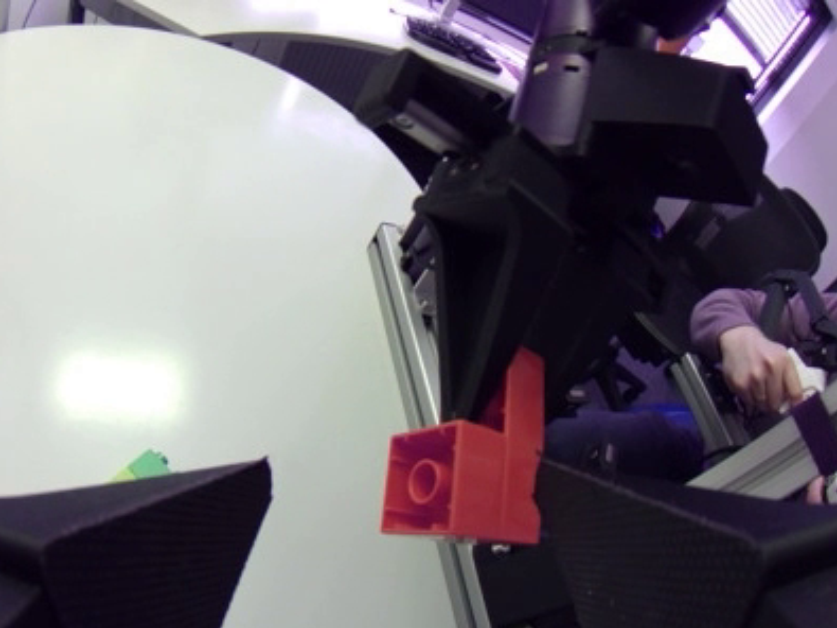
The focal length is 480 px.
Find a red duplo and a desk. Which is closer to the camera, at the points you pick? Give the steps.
Red duplo: pixel (454, 472), depth ~ 12.7 cm
Desk: pixel (62, 213), depth ~ 35.0 cm
Comparison: 12.7 < 35.0
Answer: red duplo
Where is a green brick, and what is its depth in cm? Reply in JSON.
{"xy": [143, 461], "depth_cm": 24.5}
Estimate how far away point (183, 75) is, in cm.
57.4
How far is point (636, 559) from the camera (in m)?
0.068
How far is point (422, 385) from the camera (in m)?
0.371
